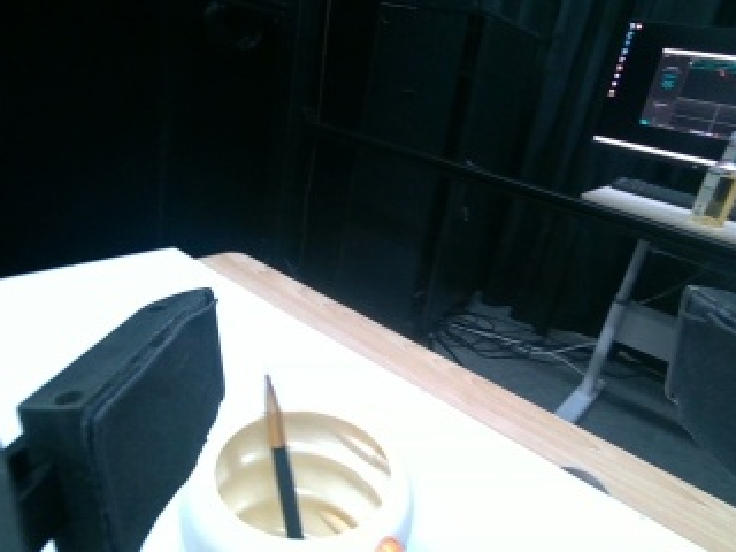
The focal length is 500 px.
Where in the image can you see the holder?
(297, 488)

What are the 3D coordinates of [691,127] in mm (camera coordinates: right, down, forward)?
(896, -411, 1323)

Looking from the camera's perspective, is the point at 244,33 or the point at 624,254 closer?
the point at 244,33

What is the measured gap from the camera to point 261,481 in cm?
25.0

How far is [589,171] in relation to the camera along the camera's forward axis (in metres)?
1.867

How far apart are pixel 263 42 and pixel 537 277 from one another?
1392 millimetres

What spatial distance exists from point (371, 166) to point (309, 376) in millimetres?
1226

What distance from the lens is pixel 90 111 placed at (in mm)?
1164

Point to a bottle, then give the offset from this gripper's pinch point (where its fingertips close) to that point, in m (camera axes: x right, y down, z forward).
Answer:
(718, 182), offset (0.761, -0.213, 0.941)

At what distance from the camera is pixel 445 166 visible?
47.45 inches

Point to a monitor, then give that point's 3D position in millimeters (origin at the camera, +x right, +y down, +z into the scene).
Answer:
[734,97], at (966, -470, 1247)

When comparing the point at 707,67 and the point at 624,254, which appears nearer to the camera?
the point at 707,67

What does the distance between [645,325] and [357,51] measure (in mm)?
1233

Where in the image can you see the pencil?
(279,458)

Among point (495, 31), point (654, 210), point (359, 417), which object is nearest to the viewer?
point (359, 417)

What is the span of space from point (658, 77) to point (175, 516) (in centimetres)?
156.2

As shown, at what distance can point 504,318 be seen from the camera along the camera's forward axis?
2.226 metres

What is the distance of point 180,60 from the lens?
1269 millimetres

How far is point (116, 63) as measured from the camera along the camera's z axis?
45.92 inches

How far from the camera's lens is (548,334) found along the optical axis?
6.991ft

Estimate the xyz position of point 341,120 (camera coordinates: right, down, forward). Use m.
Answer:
(-0.078, -0.476, 1.541)
